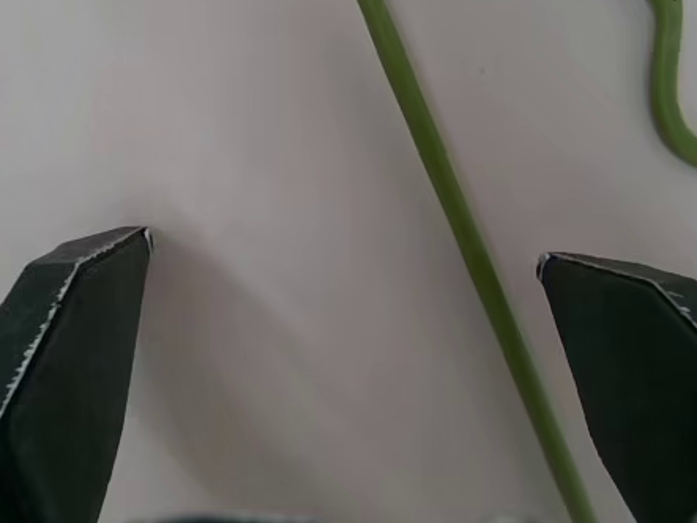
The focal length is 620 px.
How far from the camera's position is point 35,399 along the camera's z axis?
0.195 feet

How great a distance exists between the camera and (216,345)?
0.340 ft

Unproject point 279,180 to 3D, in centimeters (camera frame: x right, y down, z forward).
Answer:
(-1.2, -1.4, 10.3)

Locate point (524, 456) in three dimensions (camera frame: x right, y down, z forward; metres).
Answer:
(0.030, 0.033, 0.110)

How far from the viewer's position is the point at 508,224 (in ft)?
0.35

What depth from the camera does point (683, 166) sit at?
4.53 inches

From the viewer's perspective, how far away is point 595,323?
90mm

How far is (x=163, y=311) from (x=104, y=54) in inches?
1.71

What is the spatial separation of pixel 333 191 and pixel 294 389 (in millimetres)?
34

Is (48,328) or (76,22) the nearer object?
(48,328)

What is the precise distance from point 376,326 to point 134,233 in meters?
0.04

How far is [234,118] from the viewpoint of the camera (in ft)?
0.33

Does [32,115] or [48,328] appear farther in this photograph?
[32,115]

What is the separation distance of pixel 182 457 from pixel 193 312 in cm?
2.4

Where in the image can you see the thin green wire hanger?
(439, 174)

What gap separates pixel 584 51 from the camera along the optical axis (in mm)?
110

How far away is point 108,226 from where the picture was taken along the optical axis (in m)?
0.10
